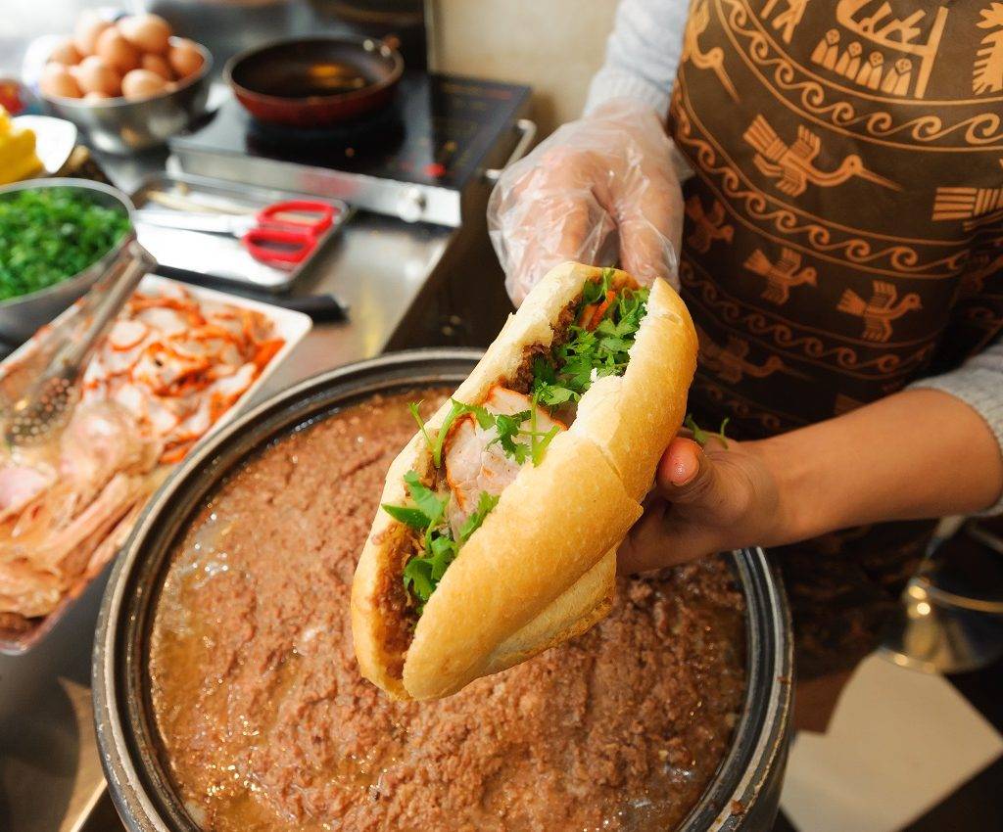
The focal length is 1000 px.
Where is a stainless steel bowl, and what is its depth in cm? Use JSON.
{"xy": [138, 115], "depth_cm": 104.6}
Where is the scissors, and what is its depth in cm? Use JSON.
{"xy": [259, 227], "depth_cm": 96.2}
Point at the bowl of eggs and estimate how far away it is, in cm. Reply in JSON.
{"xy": [127, 81], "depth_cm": 104.8}
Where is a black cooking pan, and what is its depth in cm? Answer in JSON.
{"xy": [314, 78], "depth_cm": 106.7}
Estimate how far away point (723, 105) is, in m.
0.718
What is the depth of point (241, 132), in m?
1.040
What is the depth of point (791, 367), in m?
0.777
